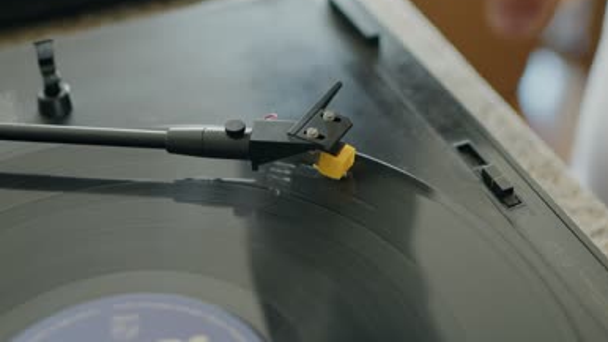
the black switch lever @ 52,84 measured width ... 1.4 centimeters
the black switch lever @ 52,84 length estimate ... 3.8 centimeters
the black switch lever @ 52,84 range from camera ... 61.2 centimeters
